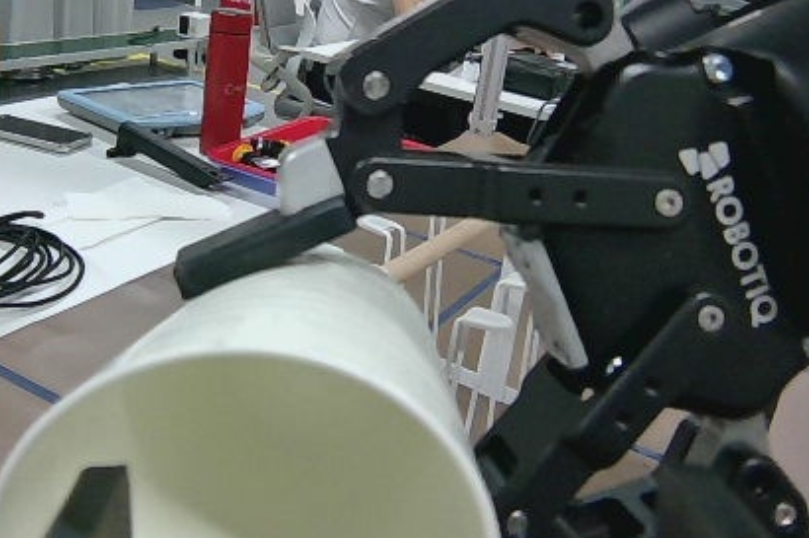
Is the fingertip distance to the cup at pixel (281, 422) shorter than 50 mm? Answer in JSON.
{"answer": true}

